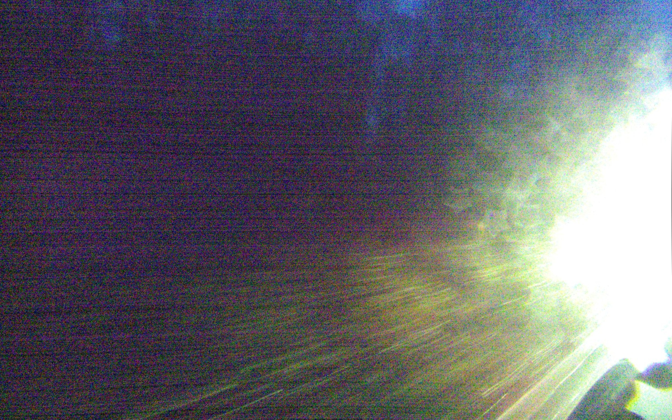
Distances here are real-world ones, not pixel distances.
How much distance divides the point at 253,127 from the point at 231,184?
2.63m

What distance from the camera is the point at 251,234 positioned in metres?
4.00

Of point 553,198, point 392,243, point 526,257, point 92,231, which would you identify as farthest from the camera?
point 553,198

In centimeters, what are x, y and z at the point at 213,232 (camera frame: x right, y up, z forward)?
(-129, -28, 380)

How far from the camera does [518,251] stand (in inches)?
264

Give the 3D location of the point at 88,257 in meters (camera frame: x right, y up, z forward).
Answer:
(-2.05, -0.41, 2.93)

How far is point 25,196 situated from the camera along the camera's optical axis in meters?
3.49

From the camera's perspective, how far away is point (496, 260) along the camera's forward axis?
5.96m

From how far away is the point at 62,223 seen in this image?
3.19 metres

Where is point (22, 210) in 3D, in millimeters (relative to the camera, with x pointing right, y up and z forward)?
(-2818, -36, 3166)

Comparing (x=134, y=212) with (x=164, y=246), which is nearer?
(x=164, y=246)

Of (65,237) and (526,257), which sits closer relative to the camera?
(65,237)

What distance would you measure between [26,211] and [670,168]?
63.1 meters

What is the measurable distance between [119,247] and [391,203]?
4.63m

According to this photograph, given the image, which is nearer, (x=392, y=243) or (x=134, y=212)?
(x=134, y=212)

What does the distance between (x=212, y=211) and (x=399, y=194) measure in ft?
15.2

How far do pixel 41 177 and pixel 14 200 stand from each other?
3.55 feet

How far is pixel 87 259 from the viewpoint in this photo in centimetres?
293

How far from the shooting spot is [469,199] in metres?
9.29

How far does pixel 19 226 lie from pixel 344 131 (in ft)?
25.5

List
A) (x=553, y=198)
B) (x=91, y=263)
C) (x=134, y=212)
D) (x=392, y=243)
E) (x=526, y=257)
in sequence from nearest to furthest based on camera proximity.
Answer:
1. (x=91, y=263)
2. (x=134, y=212)
3. (x=392, y=243)
4. (x=526, y=257)
5. (x=553, y=198)

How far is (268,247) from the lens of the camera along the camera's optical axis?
12.7ft

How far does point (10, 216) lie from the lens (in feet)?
9.96
